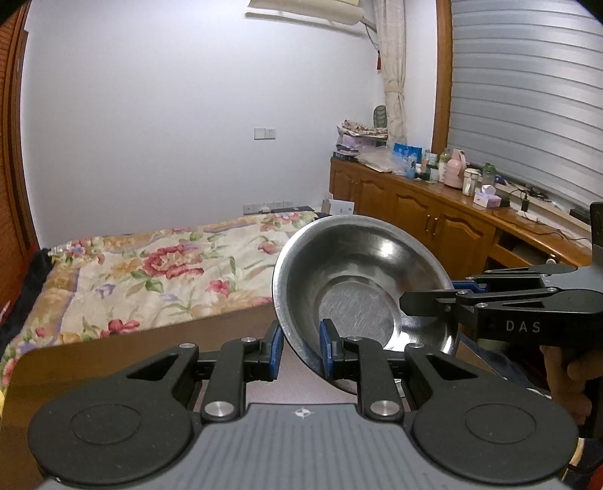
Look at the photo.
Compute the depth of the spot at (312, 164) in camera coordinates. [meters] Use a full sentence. Along the camera's viewing axis, the spot at (312, 164) is 2.21 metres out.
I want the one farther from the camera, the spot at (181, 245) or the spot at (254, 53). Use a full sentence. Between the spot at (181, 245) and the spot at (254, 53), the one lying at greater depth is the spot at (254, 53).
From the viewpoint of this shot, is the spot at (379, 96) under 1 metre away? No.
